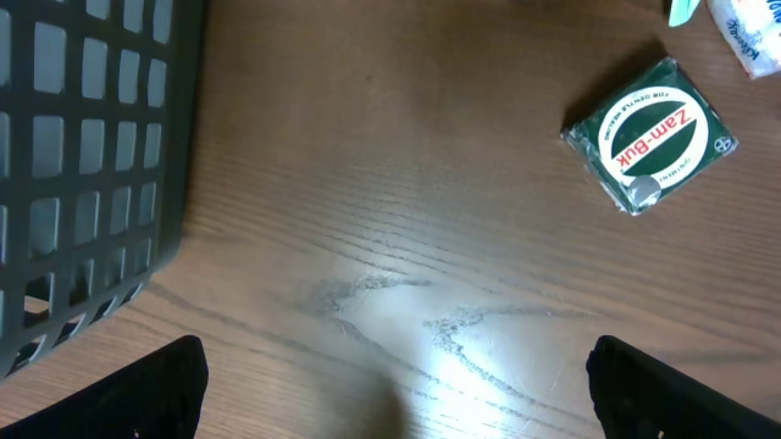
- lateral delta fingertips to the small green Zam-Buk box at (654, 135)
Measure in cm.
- 14.3 centimeters right
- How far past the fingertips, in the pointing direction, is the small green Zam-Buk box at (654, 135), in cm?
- 14.2 centimeters
